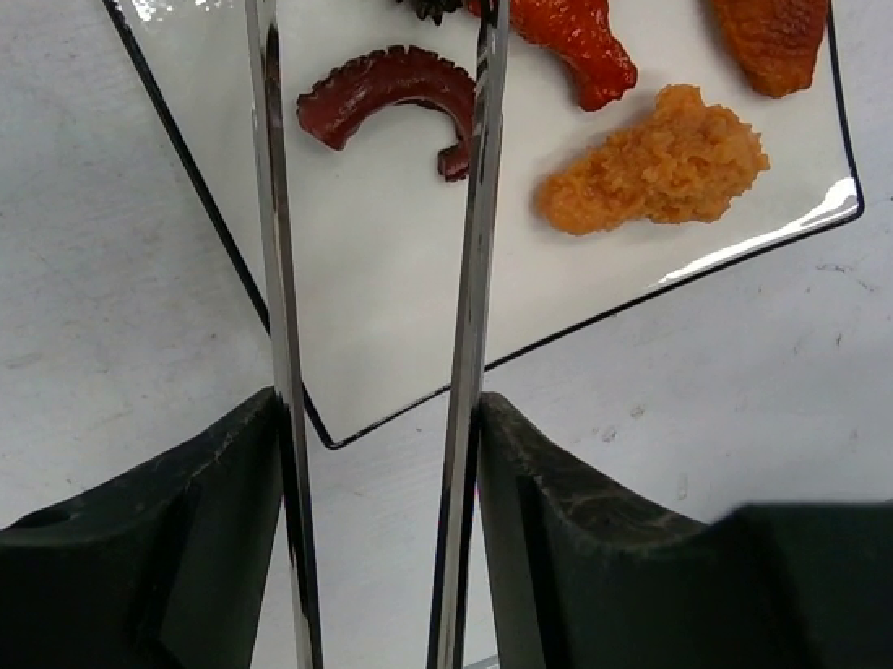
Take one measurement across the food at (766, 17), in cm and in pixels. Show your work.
Actual size ≈ 3.3 cm
Edges: (718, 17), (827, 17)
Size in the image = 827 − 718 = 109 px
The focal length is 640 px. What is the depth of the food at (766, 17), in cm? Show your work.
Distance from the camera = focal length × actual size / size in the image = 640 × 3.3 / 109 = 19.4 cm
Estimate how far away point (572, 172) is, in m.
0.209
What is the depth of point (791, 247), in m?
0.263
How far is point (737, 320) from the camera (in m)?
0.270
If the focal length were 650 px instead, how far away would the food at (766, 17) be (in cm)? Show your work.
Distance from the camera = focal length × actual size / size in the image = 650 × 3.3 / 109 = 19.7 cm
